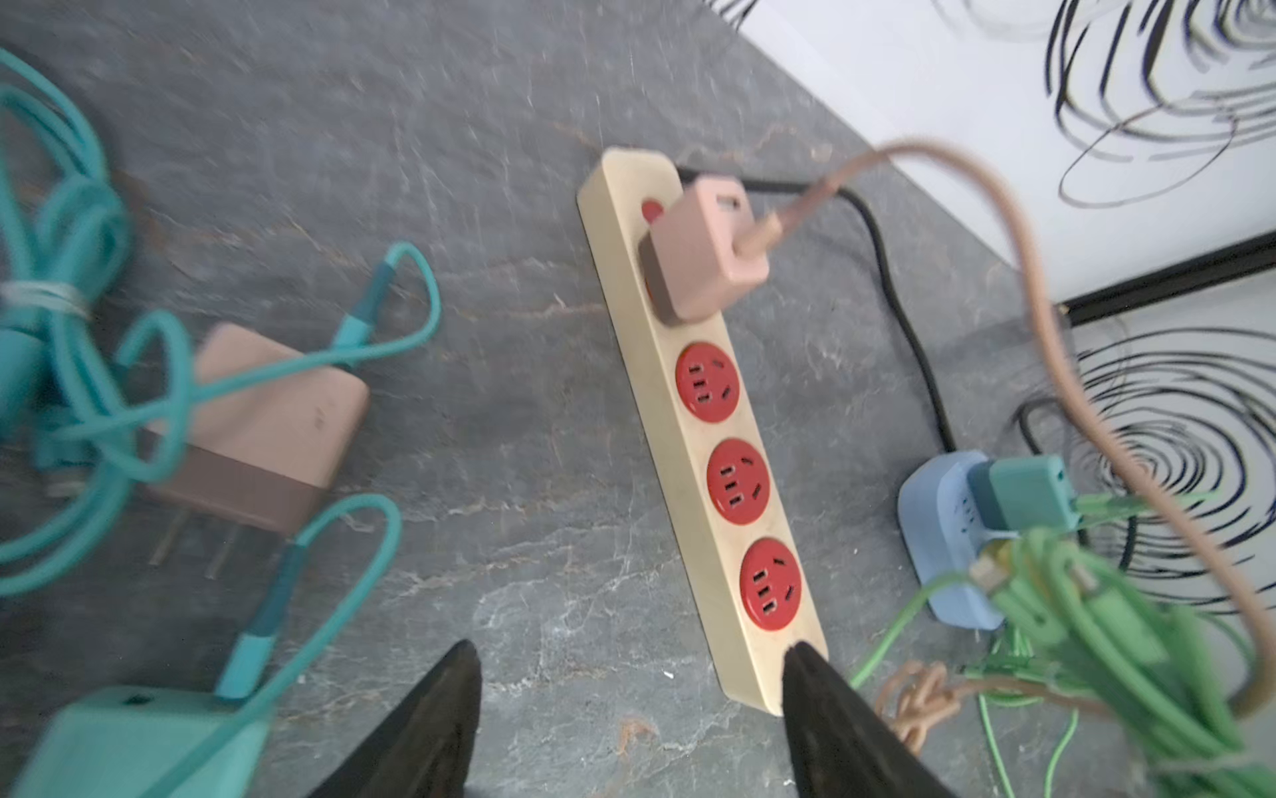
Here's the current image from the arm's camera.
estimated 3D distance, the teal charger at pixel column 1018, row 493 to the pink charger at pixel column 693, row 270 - 27cm
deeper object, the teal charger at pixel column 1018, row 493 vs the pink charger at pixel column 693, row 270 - the teal charger
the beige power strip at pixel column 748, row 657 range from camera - 19cm
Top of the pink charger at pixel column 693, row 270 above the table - 8cm
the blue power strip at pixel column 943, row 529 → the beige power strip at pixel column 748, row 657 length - 18cm
